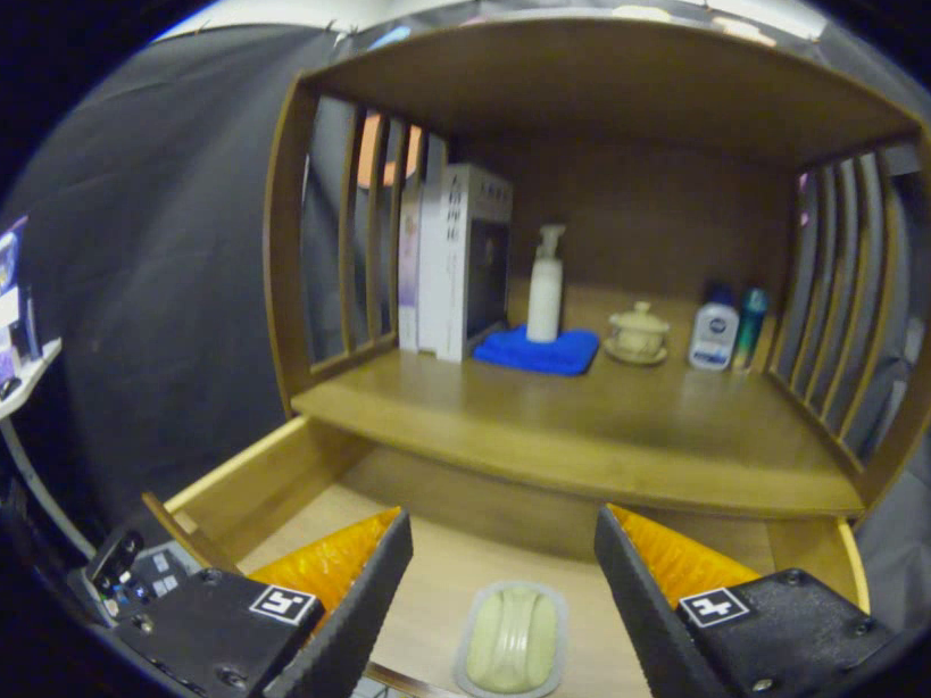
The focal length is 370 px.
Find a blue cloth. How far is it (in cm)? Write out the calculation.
Pixel: (562, 357)
Opposite edges: (477, 346), (594, 353)
Apparent size = √((594 − 477)² + (353 − 346)²) = 117 px
True size ≈ 14.6 cm
Distance = focal length × true size ÷ apparent size = 370 × 14.6 ÷ 117 = 46.2 cm
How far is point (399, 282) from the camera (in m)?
0.44
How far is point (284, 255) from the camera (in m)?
0.27
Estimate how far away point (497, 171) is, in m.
0.48
